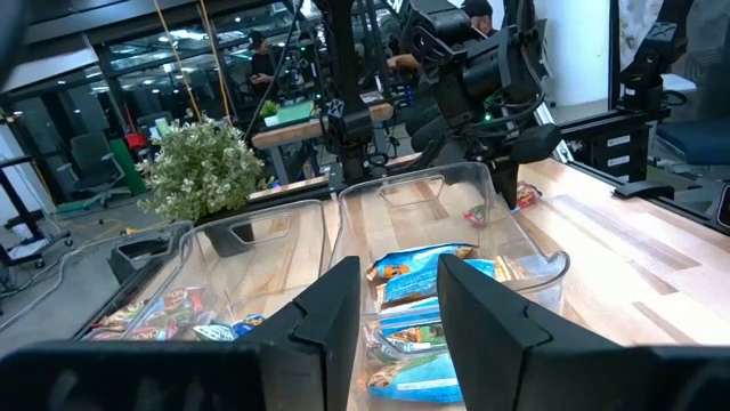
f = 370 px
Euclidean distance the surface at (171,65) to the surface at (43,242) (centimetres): 193
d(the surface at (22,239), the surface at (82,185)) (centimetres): 67
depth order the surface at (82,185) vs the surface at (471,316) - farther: surface at (82,185)
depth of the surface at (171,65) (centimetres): 350
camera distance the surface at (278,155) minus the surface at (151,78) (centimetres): -138
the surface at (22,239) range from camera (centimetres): 328
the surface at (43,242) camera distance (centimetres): 315
